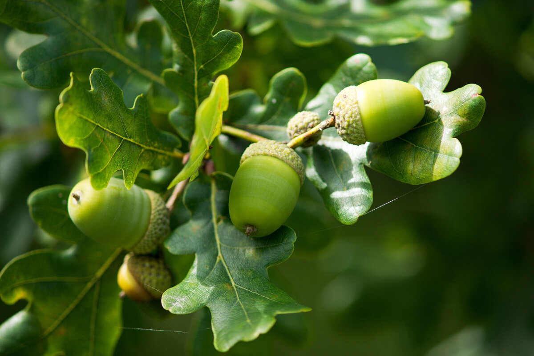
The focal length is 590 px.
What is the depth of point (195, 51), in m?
0.169
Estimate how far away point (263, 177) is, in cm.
15.0
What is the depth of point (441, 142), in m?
0.147
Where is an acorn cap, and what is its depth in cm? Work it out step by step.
Pixel: (276, 153)
Edge pixels: (248, 145), (303, 165)
Size in pixels = √((303 - 248)² + (165 - 145)²) = 59 px
True size ≈ 1.6 cm
Depth = focal length · true size / size in pixels = 590 · 1.6 / 59 = 16.0 cm
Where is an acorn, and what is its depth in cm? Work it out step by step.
Pixel: (120, 215)
Edge pixels: (69, 199), (169, 230)
Size in pixels = √((169 - 69)² + (230 - 199)²) = 105 px
True size ≈ 2.9 cm
Depth = focal length · true size / size in pixels = 590 · 2.9 / 105 = 16.3 cm
